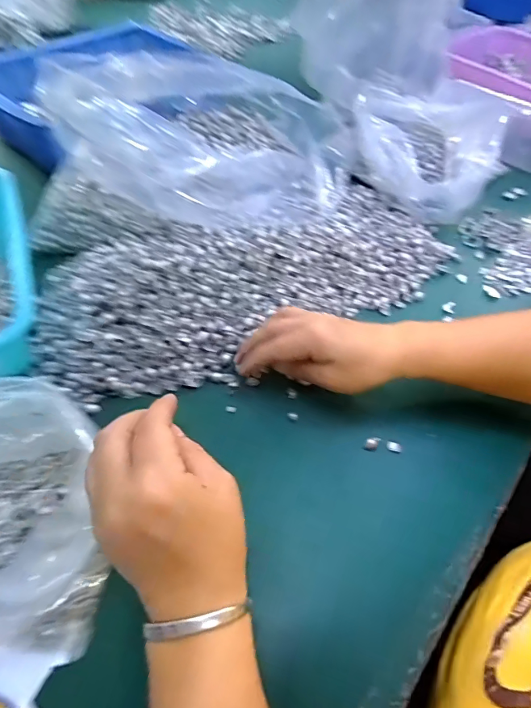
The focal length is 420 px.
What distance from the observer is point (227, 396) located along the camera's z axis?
0.383m

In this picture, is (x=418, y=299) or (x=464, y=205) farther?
(x=464, y=205)

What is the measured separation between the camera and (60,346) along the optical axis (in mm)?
390

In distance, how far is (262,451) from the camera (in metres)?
0.346

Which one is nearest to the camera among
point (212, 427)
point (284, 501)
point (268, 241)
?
point (284, 501)

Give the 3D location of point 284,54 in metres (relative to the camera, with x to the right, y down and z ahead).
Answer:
(0.044, -0.598, 0.854)

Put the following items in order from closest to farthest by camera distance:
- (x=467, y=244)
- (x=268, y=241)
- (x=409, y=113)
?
(x=268, y=241)
(x=467, y=244)
(x=409, y=113)

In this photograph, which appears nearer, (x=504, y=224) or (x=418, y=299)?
(x=418, y=299)

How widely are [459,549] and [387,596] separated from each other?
2.57 inches

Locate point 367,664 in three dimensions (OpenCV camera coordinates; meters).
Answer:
(0.066, 0.199, 0.260)

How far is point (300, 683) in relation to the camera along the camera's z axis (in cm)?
25.4

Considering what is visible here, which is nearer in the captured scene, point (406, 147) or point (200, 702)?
point (200, 702)

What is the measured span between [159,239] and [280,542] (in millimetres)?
331

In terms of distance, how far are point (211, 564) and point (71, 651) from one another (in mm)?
133

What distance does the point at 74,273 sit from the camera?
0.443 metres

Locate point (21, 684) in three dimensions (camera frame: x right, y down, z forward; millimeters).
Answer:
(-143, 197, 261)

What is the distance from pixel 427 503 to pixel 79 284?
1.212ft

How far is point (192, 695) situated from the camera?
200mm

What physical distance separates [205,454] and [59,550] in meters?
0.104

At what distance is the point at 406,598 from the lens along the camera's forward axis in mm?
282

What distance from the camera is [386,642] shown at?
0.874 feet

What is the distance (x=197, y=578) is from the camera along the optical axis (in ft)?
0.686

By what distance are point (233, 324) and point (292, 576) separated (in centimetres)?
23.0
